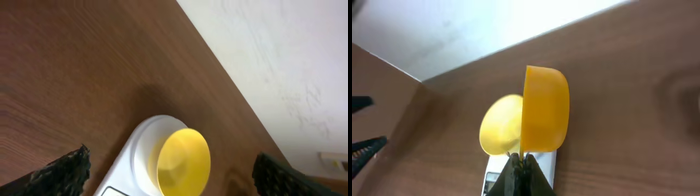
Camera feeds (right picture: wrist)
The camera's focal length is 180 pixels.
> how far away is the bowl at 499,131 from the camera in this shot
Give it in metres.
About 0.368 m
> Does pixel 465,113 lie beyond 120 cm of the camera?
Nope
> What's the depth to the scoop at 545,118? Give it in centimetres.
About 10.2 cm
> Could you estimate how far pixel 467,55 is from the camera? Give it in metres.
About 0.727 m
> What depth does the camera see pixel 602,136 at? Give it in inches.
About 11.6 in
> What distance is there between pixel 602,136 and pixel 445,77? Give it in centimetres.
About 74.1 cm
